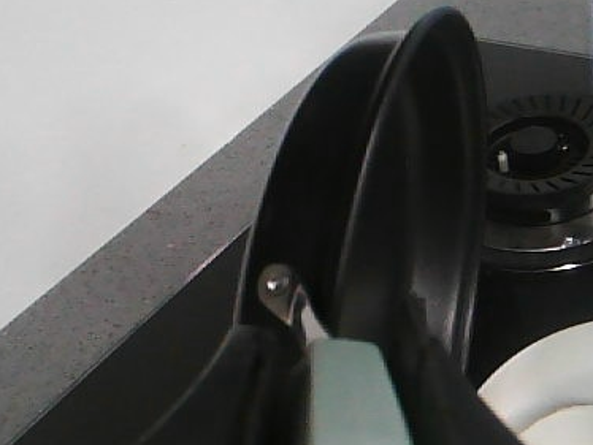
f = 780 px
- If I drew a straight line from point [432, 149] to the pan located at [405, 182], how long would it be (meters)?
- 0.016 m
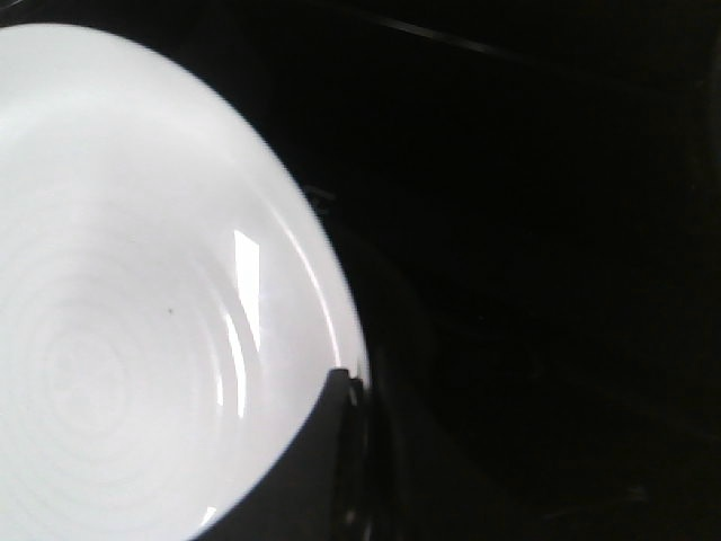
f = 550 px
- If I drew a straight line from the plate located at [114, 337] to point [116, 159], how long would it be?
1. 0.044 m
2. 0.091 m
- 1.
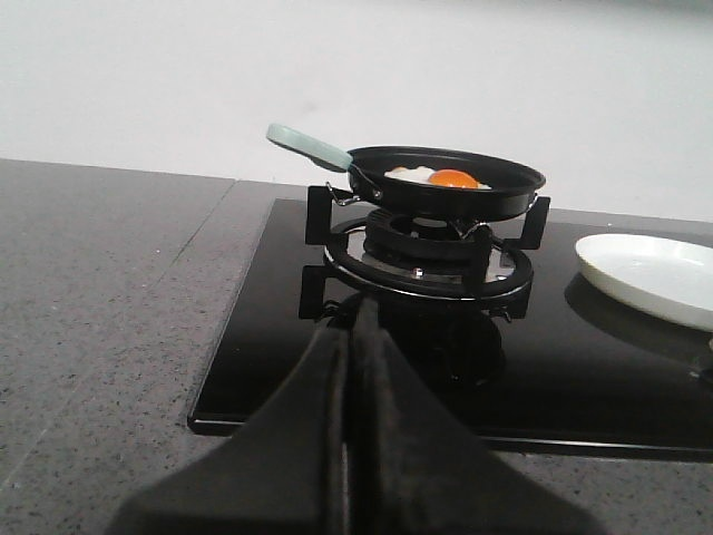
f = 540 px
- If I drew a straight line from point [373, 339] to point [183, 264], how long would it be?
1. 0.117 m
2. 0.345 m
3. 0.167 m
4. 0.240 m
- 2.
